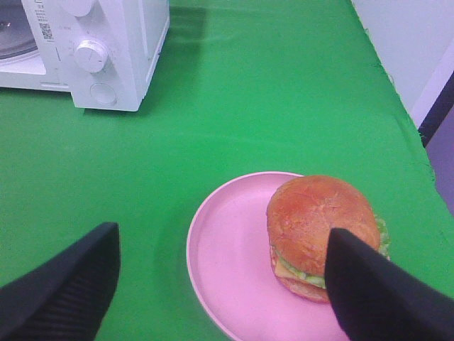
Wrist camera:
Seen from the gripper's frame, the fingertips reach the round pink plate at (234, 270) by moving 12 mm right, 169 mm down and 201 mm forward.
The lateral offset of the burger from the gripper fingertips is 83 mm right.
Looking down the gripper's axis, the fingertips are behind the burger by 163 mm.
